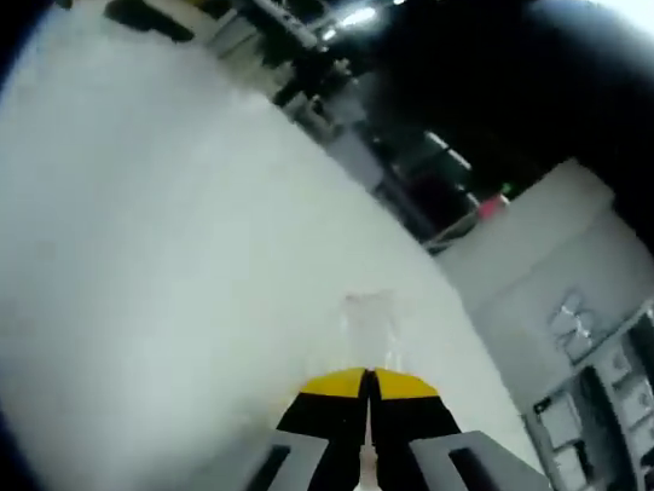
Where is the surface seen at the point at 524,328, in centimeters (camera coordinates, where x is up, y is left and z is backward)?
(-97.2, -224.4, -217.2)

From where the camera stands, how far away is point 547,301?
2072mm

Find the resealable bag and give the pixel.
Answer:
(370, 318)

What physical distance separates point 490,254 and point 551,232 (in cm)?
89.0

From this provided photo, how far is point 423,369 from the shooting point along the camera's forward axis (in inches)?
10.35

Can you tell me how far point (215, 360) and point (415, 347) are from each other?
25.3cm

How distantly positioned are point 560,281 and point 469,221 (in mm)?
1430

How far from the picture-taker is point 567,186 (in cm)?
207.6

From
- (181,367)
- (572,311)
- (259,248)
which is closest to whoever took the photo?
(181,367)

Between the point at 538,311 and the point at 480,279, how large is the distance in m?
0.866

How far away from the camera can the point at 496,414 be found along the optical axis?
36.1 centimetres

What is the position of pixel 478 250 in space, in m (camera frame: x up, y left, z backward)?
(-0.064, -1.880, -2.781)

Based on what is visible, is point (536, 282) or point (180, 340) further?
point (536, 282)

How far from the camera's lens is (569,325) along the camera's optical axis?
179.1 cm

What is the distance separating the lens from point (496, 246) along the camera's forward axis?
2639mm

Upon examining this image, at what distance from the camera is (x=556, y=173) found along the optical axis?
220.8 centimetres

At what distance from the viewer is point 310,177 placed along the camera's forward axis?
14.36 inches

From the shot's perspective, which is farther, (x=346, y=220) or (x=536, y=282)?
(x=536, y=282)
